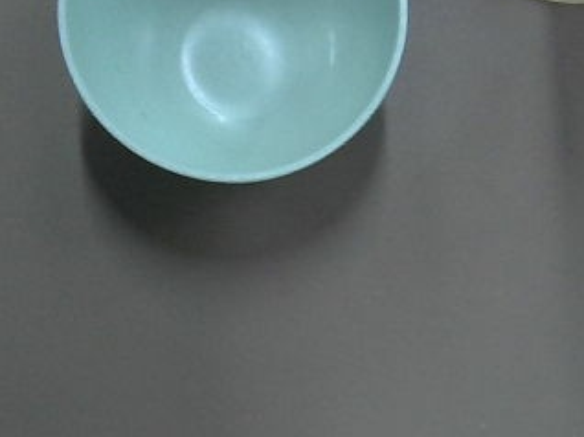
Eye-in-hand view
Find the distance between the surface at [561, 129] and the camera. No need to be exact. The depth is 39 centimeters.
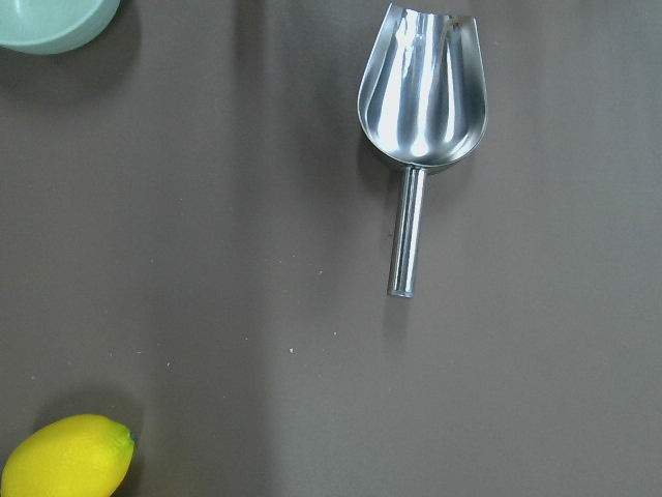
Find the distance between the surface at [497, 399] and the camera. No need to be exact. The depth is 38 centimeters.
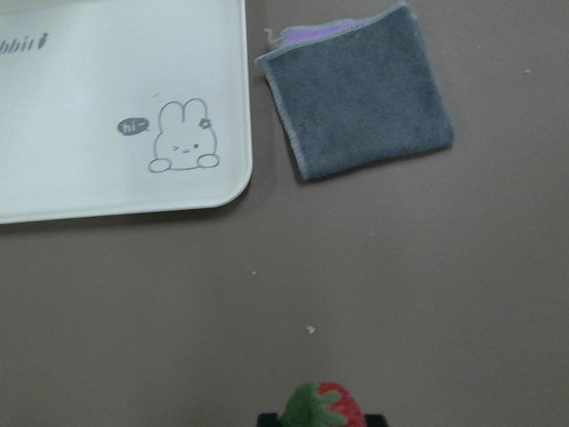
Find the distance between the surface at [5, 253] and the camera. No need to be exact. The depth is 34 centimeters.
